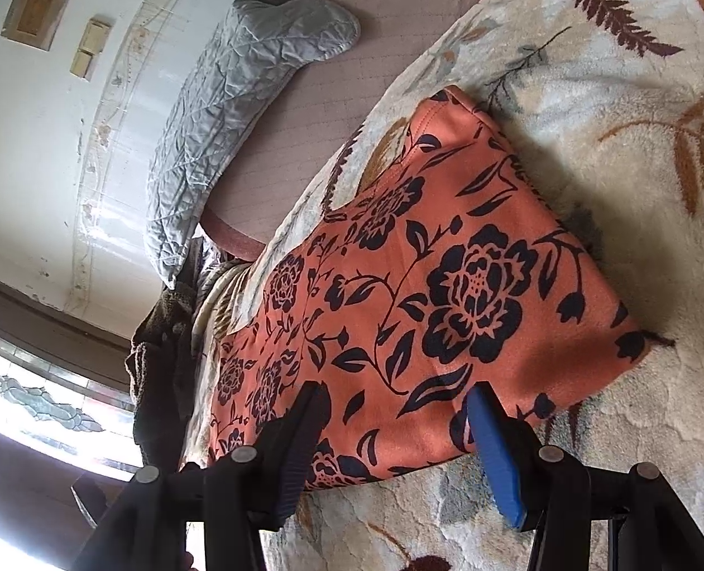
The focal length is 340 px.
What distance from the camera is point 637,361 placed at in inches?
3.52

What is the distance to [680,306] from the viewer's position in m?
0.085

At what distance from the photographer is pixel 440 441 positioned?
0.141 m

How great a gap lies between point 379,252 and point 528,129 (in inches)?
5.29

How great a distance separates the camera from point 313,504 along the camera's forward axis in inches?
9.36

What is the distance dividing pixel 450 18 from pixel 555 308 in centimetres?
51.6

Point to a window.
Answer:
(23, 406)

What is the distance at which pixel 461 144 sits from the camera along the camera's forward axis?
225 mm

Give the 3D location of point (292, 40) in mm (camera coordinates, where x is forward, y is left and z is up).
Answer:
(405, 98, 357)

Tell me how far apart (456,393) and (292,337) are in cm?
20.2

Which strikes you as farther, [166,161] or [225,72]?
[166,161]

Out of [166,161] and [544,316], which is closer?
[544,316]

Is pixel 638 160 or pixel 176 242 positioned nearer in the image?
pixel 638 160

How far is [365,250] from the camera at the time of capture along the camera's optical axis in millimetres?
243

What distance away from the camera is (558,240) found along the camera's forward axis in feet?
0.400

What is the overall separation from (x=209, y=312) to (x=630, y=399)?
782 millimetres

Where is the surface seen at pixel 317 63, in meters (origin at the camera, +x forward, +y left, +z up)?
(0.460, 0.065, 0.351)

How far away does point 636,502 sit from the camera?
1.77 inches
